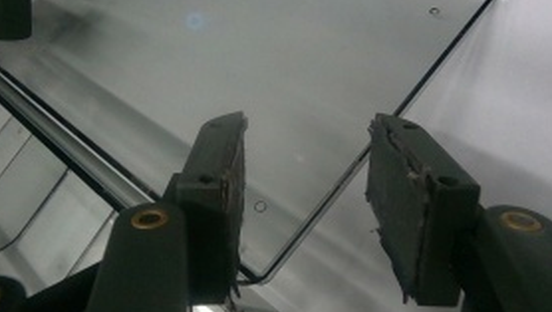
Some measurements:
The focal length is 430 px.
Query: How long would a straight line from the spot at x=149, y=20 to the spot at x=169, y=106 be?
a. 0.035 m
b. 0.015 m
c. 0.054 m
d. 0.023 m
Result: c.
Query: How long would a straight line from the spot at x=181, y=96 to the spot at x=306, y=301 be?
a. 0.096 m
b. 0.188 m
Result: a.
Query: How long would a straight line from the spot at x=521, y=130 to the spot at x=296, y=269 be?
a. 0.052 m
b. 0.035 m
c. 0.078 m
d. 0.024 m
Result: c.
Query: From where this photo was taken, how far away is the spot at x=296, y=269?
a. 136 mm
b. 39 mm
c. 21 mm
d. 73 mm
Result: a.
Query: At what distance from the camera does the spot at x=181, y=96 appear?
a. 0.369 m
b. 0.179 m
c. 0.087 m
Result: b.
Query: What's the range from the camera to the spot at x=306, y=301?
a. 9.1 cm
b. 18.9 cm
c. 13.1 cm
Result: c.
